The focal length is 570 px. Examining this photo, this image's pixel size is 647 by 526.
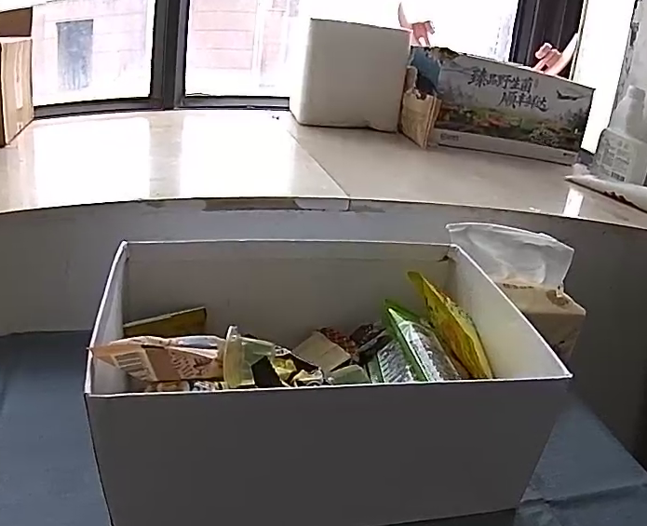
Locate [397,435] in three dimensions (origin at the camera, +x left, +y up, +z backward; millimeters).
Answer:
(-42, -98, -315)

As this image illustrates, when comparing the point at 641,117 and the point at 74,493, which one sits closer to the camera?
the point at 74,493

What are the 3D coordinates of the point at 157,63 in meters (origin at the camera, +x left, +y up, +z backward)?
(0.295, 0.377, -0.977)

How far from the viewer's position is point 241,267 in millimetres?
474

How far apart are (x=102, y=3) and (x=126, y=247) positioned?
28.22 inches

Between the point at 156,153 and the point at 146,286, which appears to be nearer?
the point at 146,286

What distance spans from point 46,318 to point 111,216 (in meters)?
0.128

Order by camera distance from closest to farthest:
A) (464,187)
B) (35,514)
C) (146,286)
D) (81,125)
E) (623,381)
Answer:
1. (35,514)
2. (146,286)
3. (464,187)
4. (623,381)
5. (81,125)

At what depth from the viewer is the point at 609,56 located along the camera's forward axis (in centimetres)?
95.8

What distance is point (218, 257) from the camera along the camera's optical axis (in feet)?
1.532

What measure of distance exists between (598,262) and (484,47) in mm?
653

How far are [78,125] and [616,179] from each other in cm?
86.0

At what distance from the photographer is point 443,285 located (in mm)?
514

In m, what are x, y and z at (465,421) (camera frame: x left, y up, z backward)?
(-0.084, -0.092, -0.322)

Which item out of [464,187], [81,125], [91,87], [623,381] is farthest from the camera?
[91,87]

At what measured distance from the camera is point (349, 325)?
1.671 feet

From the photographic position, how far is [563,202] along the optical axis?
0.705 meters

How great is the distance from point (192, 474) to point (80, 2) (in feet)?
3.085

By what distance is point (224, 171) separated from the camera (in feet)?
2.035

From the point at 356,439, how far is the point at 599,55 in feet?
3.300

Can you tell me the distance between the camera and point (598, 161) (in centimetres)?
87.4

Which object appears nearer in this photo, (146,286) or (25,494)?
(25,494)

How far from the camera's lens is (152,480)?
0.967 feet
